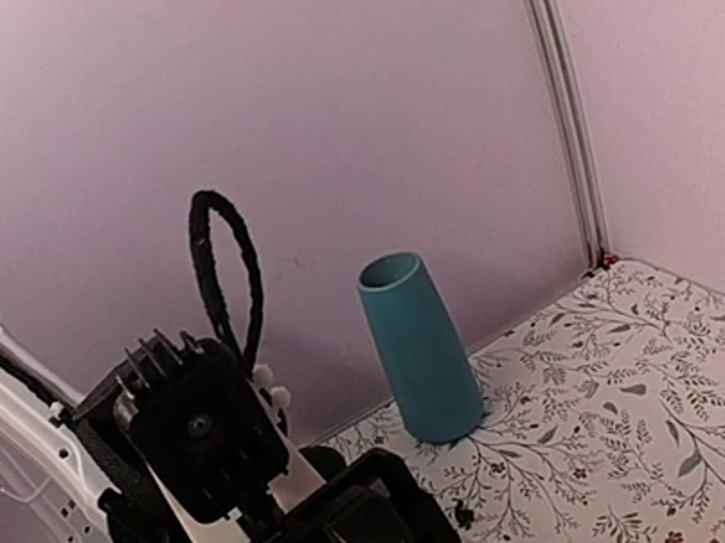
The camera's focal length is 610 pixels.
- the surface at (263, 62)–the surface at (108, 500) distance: 51.4 cm.
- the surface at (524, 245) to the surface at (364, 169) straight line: 28.4 cm.
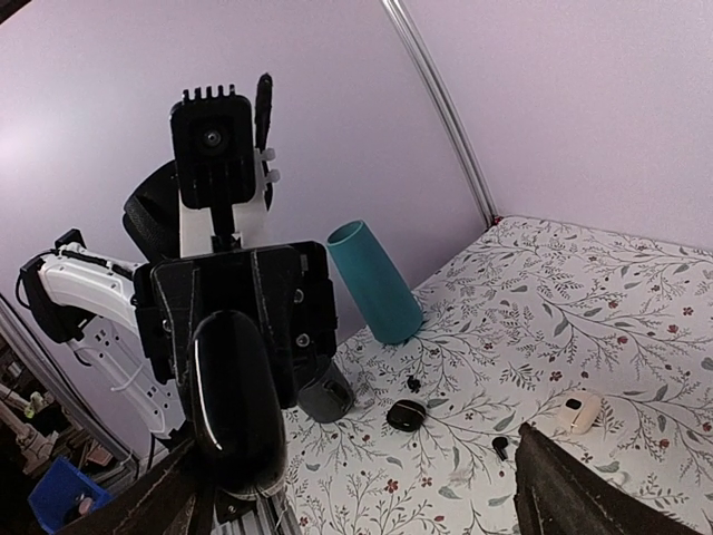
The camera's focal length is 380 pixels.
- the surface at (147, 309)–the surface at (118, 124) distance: 57.8 cm.
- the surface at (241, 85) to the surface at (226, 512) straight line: 72.3 cm.
